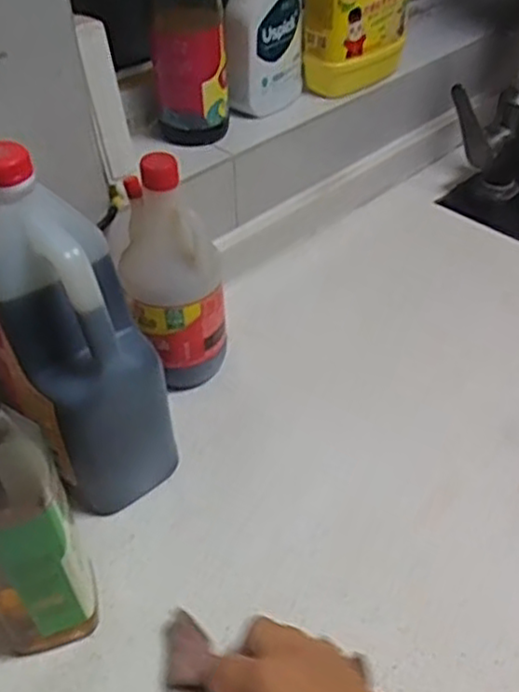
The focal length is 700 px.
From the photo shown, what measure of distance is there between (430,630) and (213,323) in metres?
0.32

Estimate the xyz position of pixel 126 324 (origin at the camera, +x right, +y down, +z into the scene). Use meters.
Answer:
(-0.100, -0.016, 0.534)

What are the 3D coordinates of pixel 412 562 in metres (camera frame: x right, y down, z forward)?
(0.122, 0.173, 0.548)

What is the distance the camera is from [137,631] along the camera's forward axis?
50.4 centimetres

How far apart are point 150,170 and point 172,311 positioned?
122mm

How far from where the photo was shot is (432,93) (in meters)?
0.95

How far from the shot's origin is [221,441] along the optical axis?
2.118ft

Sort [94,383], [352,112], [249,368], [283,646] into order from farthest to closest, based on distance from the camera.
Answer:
[352,112] > [249,368] > [94,383] > [283,646]

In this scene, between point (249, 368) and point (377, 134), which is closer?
point (249, 368)

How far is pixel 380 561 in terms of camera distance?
0.55m

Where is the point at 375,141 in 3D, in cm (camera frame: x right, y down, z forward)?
(15.7, -27.7, 93.0)

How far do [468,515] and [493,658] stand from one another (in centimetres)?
12.7

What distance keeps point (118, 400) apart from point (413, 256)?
475mm

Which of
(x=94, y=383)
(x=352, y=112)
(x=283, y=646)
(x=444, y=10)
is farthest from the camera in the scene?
(x=444, y=10)

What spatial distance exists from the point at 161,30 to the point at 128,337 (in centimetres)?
32.7

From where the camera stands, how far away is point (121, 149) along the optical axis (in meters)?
0.62

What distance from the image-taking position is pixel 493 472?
2.040 feet

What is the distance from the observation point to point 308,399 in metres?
0.69

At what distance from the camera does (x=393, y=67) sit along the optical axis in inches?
35.20

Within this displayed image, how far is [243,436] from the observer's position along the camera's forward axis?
0.65 metres

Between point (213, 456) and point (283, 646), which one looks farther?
point (213, 456)

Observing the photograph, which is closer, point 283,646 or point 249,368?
point 283,646

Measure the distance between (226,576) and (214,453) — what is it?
0.13 metres
